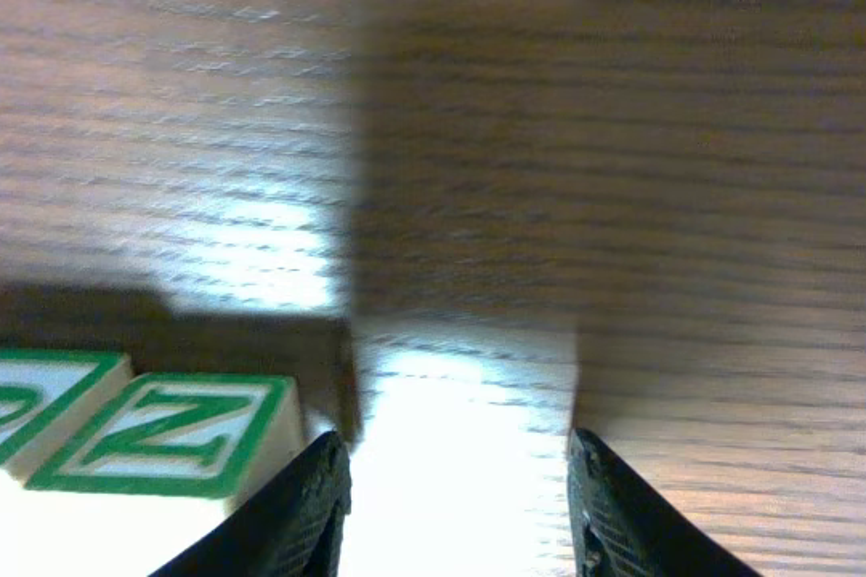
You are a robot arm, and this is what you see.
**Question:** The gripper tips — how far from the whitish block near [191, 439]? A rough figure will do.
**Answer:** 44 millimeters.

